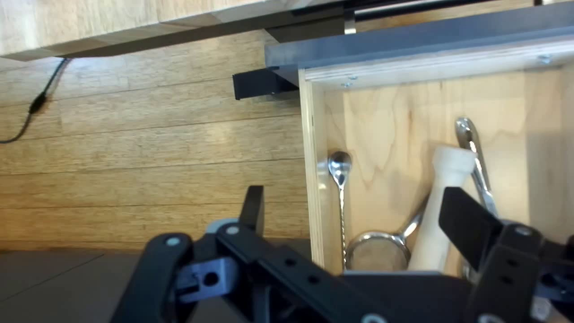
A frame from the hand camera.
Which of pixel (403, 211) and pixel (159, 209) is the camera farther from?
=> pixel (159, 209)
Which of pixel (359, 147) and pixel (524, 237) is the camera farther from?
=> pixel (359, 147)
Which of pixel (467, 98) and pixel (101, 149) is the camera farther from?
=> pixel (101, 149)
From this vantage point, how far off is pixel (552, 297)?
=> 11.5 cm
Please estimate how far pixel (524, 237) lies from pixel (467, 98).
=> 28.7 cm
